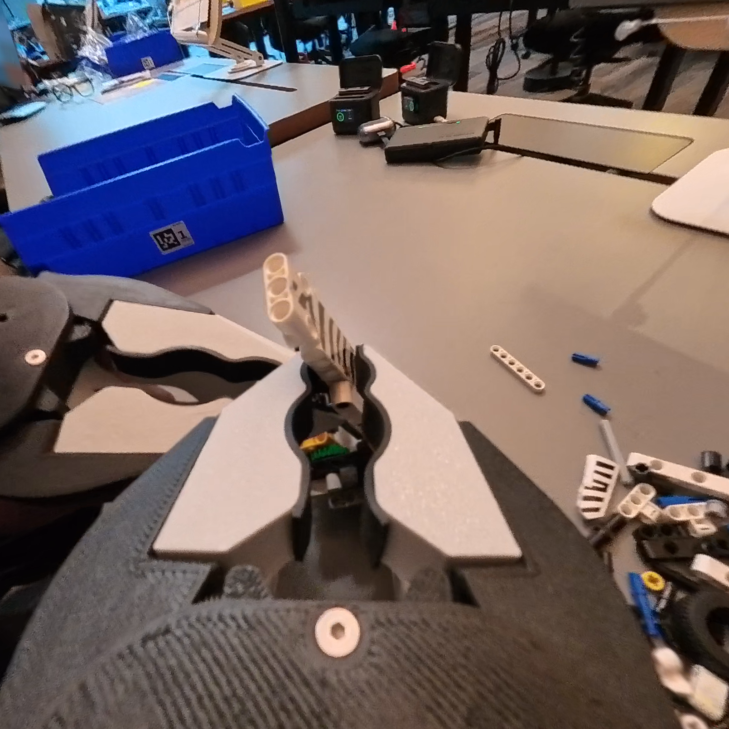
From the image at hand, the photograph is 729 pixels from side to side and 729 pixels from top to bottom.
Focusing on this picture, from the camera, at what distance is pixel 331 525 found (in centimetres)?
20.6

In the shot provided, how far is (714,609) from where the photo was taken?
6.07 inches

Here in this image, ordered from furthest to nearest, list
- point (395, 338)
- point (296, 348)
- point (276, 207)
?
point (276, 207) > point (395, 338) > point (296, 348)

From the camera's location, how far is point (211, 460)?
0.079 m

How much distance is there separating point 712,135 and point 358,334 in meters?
0.482

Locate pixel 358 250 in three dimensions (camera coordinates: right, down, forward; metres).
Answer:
(-0.009, -0.121, 0.399)

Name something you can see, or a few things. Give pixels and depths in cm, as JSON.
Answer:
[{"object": "bench", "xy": [470, 237], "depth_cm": 38.7}]

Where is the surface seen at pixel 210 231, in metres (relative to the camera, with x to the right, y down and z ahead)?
(-0.186, -0.158, 0.431)

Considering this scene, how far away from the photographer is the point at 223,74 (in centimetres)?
105.9

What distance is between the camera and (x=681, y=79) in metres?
2.420

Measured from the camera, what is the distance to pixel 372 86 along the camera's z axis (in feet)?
2.041

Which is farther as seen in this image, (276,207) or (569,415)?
(276,207)

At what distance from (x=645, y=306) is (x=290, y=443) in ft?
1.023

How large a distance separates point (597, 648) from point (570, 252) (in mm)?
359

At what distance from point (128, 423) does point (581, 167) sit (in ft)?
1.725

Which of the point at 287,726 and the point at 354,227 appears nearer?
the point at 287,726

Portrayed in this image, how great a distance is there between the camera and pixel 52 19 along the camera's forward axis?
73.38 inches

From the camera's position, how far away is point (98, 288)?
0.147 m
